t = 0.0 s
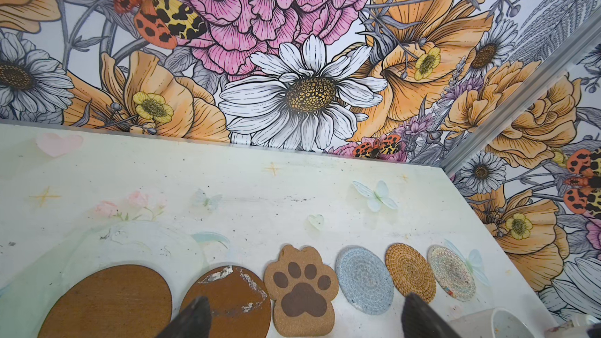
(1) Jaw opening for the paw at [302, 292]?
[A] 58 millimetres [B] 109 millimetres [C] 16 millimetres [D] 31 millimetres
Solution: [B]
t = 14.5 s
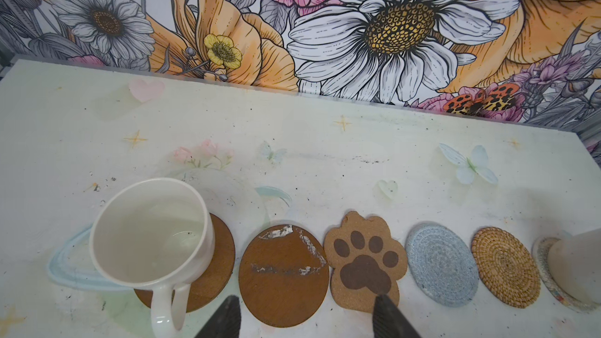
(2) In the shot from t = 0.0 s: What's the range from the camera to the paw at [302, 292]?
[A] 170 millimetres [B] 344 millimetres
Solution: [B]
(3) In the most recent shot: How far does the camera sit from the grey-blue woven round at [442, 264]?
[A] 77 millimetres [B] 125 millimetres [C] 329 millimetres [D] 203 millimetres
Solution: [C]
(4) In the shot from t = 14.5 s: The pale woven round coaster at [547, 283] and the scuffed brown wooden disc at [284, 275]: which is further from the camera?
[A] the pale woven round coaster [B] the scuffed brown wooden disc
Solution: [A]
